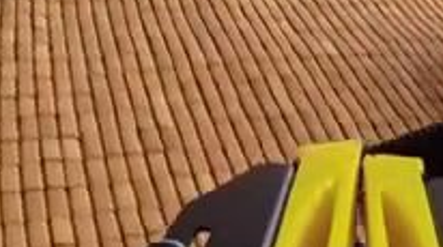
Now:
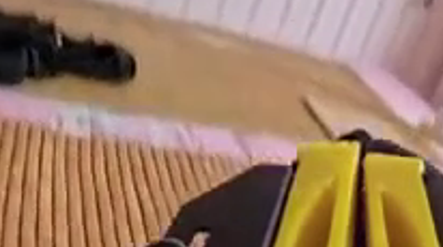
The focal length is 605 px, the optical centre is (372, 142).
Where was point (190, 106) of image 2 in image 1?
out of view
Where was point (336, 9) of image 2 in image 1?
out of view
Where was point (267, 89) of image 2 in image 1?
out of view
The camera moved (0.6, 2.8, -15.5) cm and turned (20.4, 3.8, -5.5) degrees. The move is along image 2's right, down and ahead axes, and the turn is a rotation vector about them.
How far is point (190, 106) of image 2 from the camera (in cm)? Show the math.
In image 1: out of view, so can't triangulate
Estimated depth ≈ 161.8 cm
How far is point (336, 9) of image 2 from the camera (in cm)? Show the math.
In image 1: out of view, so can't triangulate
Estimated depth ≈ 271.1 cm
